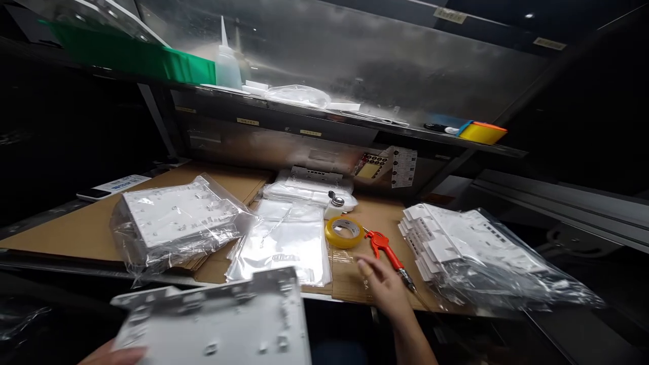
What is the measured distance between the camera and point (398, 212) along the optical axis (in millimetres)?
664

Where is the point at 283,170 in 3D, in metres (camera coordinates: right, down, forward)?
(-0.167, -0.076, 0.687)

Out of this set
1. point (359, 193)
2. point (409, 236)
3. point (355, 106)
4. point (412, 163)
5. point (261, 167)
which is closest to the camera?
point (355, 106)

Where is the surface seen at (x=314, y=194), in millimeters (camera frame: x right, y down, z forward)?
(-28, 53, 575)

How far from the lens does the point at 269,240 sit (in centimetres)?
41.6

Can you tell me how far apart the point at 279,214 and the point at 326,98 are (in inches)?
18.29

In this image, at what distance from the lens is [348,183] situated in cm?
72.7

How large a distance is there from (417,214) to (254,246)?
18.99 inches

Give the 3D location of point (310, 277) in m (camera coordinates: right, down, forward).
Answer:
(-0.026, 0.279, 0.357)

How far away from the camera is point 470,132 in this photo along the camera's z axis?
0.449 meters

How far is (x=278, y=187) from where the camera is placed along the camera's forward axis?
57.2 centimetres

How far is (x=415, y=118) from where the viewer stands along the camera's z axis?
53.1cm

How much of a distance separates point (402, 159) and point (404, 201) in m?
0.303

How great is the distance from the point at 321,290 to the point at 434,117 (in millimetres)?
733

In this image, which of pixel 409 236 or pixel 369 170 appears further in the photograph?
pixel 369 170

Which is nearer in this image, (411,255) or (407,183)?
(411,255)

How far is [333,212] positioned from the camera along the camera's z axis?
50.8 cm

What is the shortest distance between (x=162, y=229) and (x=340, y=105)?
0.560 metres

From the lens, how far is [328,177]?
0.696m

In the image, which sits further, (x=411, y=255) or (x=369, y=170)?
(x=369, y=170)

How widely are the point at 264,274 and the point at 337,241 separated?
0.846 feet

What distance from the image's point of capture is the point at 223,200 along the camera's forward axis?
392 millimetres

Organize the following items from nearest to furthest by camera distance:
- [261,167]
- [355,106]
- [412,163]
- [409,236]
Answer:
[355,106] < [409,236] < [412,163] < [261,167]
